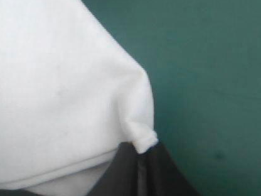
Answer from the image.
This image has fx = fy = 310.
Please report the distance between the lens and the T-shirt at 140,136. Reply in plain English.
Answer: Close to 11.8 cm.
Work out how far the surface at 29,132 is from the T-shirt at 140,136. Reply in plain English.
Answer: About 4.9 cm.
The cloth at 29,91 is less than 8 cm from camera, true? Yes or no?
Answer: no
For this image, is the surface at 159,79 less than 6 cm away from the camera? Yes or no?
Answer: no
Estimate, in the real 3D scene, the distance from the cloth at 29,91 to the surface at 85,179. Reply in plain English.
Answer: approx 4.4 cm
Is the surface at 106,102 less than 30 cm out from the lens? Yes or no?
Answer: yes
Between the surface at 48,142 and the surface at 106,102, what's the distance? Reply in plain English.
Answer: My estimate is 3.0 cm.
